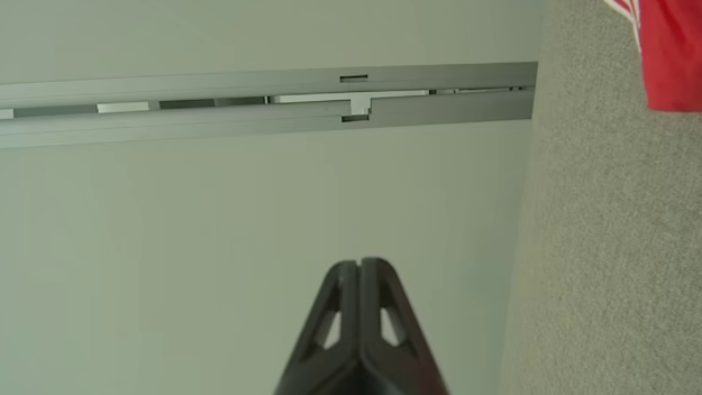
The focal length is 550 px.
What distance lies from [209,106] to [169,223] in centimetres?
17.1

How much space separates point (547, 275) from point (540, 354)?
0.170 feet

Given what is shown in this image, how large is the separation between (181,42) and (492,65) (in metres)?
0.36

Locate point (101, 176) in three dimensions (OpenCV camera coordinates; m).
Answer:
(-0.315, -0.026, 0.697)

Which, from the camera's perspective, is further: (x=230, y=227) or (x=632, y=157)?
(x=230, y=227)

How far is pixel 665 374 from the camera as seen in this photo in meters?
0.21

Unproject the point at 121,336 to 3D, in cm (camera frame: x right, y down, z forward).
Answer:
(-33.5, 20.3, 79.4)

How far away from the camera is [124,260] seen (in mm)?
746

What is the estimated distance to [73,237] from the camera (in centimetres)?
72.7

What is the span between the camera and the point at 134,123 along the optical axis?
67.2 centimetres

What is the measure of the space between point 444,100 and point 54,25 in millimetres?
458

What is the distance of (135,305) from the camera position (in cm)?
77.5

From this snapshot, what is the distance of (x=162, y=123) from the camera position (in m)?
0.68

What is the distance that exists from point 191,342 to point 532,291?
0.59m

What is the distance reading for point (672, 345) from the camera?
8.07 inches

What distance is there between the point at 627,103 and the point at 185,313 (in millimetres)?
683

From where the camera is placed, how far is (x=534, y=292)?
13.81 inches

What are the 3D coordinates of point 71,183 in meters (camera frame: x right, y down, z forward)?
(-0.355, -0.018, 0.698)

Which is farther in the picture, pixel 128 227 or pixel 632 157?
pixel 128 227

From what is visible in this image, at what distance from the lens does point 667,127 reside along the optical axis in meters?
0.21
